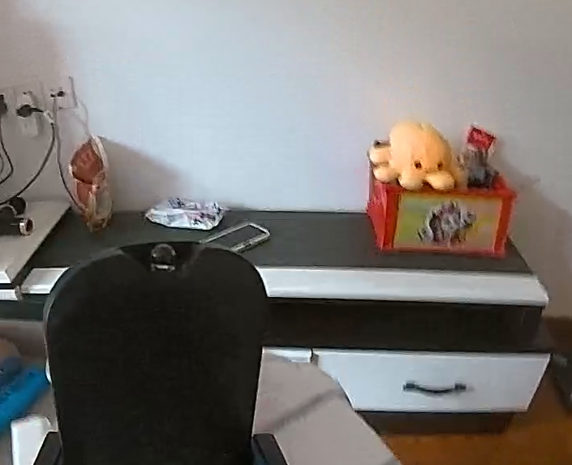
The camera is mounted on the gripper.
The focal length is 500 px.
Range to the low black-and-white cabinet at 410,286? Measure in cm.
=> 101.8 cm.
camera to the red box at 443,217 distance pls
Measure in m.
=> 1.099 m.
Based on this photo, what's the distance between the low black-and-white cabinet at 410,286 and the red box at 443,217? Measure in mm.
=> 193 mm.
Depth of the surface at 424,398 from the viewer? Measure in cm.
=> 110.2 cm.
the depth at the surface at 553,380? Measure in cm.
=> 132.9 cm.
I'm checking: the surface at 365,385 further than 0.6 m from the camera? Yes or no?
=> Yes.
